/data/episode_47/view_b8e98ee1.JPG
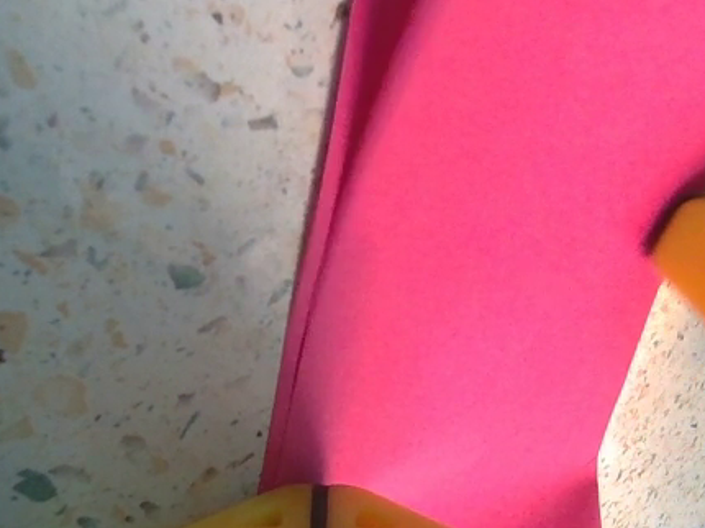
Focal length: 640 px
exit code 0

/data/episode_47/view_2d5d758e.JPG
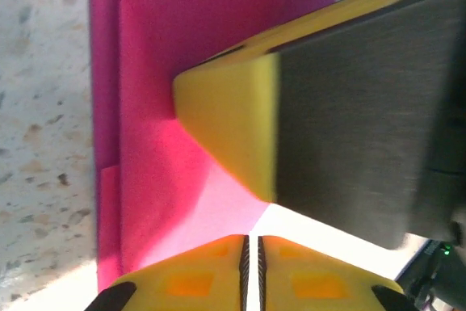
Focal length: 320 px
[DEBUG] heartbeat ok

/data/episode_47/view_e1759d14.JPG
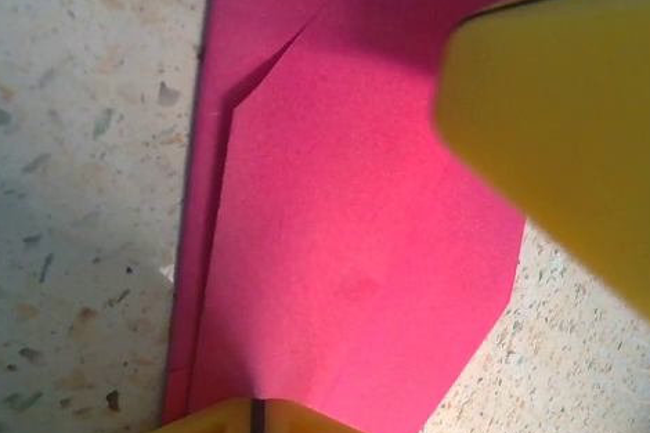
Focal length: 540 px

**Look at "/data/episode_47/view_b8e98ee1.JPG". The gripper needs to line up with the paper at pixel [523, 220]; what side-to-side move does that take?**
right by 31 mm

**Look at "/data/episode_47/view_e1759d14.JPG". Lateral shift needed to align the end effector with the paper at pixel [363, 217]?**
right by 18 mm

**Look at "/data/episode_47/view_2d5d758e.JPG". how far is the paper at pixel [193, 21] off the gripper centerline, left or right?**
left by 18 mm

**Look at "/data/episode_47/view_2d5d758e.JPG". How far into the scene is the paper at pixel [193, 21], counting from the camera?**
90 mm

